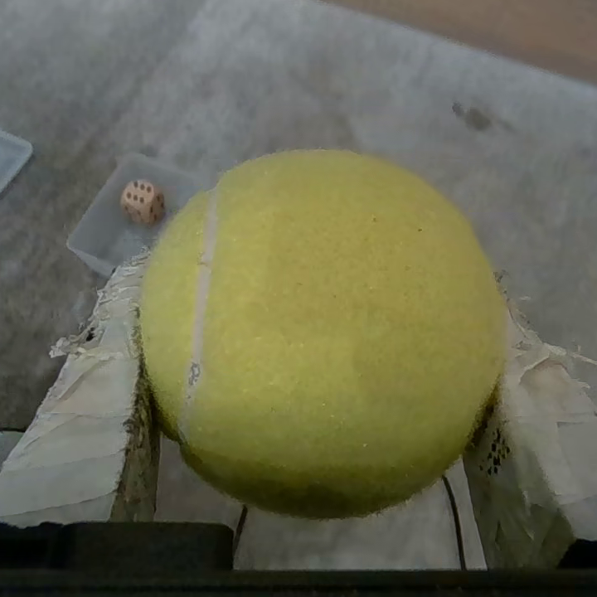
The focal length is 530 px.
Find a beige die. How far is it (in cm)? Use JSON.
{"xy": [142, 201], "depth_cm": 78.0}
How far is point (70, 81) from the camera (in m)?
0.954
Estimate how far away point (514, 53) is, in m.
0.939
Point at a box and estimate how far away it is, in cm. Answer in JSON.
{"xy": [96, 237], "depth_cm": 81.6}
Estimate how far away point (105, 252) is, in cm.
80.6
